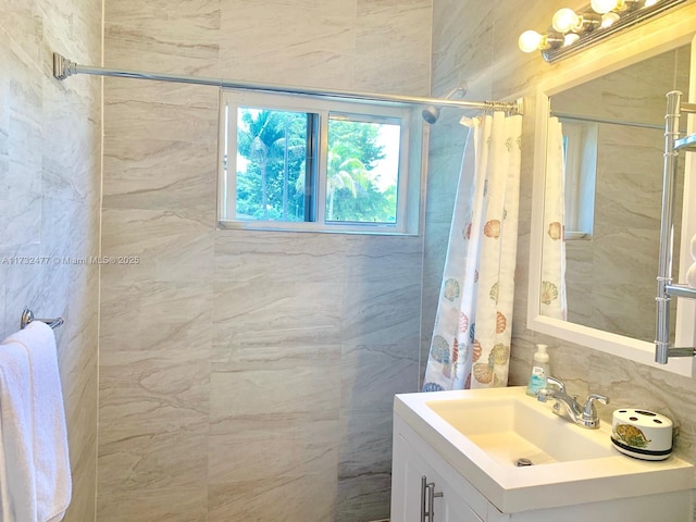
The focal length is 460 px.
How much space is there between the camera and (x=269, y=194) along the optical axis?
2.29m

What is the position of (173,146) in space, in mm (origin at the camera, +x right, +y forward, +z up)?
(-785, 2070, 516)

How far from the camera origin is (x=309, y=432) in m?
2.28

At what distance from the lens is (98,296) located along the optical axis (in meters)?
2.02

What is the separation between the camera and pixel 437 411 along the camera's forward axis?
1439mm

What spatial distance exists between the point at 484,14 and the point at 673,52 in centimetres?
93

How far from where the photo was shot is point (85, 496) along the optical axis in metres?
1.87

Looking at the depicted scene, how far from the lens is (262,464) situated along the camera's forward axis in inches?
87.7

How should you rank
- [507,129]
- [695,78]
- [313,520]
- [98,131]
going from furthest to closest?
[313,520] > [98,131] > [507,129] > [695,78]

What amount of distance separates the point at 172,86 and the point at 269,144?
0.50 metres

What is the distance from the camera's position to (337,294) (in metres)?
2.28

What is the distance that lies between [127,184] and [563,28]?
177 centimetres

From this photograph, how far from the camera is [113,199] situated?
2021mm

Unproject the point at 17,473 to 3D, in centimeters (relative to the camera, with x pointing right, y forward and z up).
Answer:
(-68, 95, -44)

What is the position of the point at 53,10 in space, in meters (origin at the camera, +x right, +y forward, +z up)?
(-0.91, 1.43, 0.78)

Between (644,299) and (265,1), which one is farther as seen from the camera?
(265,1)

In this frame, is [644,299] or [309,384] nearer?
[644,299]

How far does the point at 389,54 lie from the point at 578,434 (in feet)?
6.22

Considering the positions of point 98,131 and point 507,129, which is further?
point 98,131

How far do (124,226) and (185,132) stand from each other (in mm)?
503

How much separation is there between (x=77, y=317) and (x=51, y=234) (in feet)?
1.38

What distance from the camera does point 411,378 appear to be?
7.88 feet

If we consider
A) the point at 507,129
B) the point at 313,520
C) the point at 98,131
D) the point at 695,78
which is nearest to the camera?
the point at 695,78
